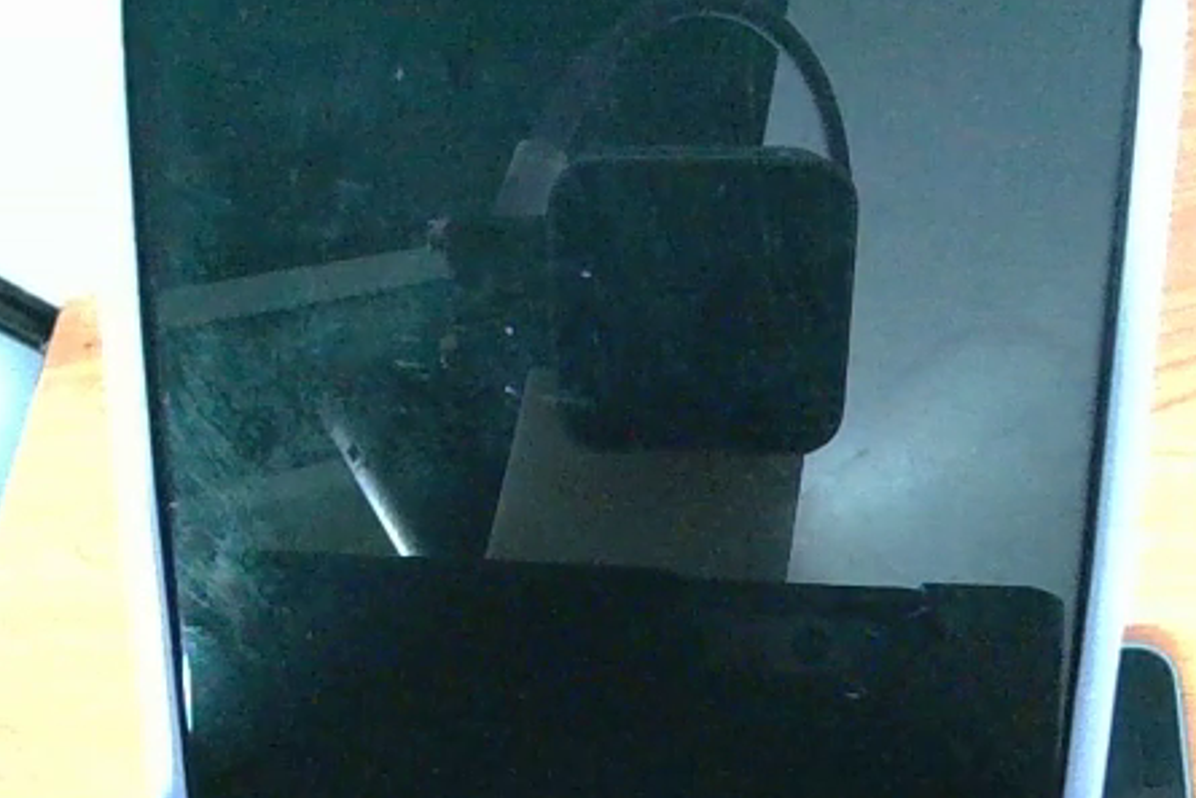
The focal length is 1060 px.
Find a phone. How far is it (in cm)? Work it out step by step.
Location: (627, 638)
Edges: (133, 530), (1124, 530)
Span in the image = 1124 - 133 = 991 px
True span ~ 7.3 cm
Distance from the camera = focal length * true span / span in the image = 1060 * 7.3 / 991 = 7.8 cm
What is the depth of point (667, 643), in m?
0.078
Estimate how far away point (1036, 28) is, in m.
0.070
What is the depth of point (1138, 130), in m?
0.071
